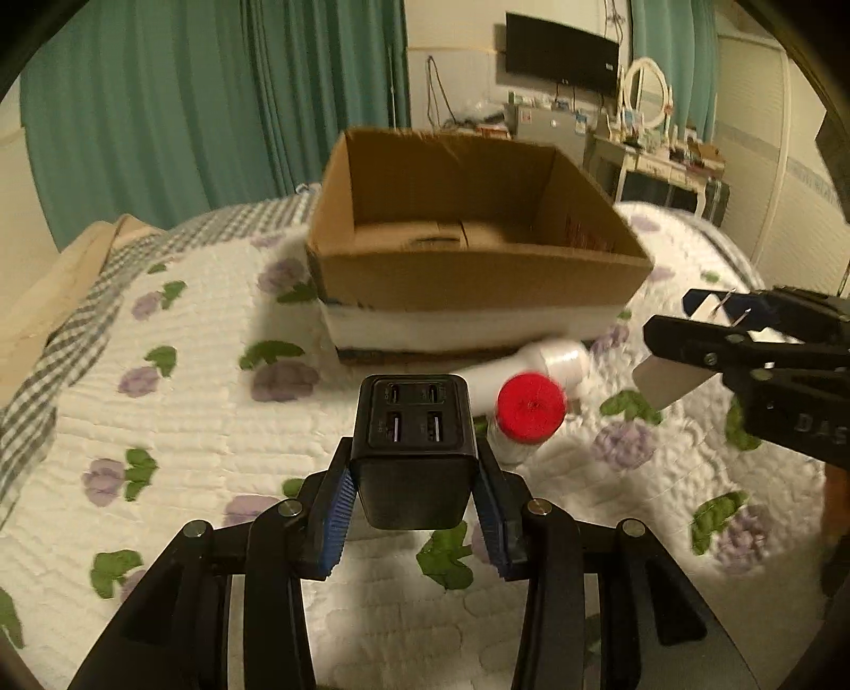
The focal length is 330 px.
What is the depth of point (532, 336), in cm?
22.0
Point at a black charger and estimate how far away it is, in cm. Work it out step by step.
Position in the image: (414, 454)
Edges: (351, 452), (476, 452)
Size in pixels = 476 − 351 = 125 px
Actual size ≈ 3.9 cm
Distance = focal length × actual size ÷ size in pixels = 330 × 3.9 ÷ 125 = 10.3 cm
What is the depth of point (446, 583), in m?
0.139
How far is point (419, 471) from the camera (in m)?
0.098
